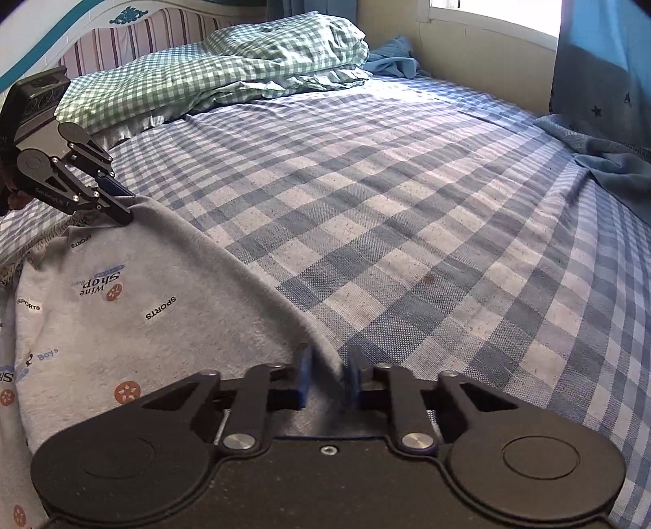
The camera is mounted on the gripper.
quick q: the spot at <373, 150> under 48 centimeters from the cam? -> yes
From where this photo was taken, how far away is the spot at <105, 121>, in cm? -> Maybe 43 centimeters.
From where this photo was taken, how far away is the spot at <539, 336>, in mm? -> Depth: 175 millimeters.
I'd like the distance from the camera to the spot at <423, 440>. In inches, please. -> Roughly 2 inches.
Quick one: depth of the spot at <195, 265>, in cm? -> Somewhere near 22 centimeters.
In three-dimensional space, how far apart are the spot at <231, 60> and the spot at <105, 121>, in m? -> I'd say 0.29 meters.
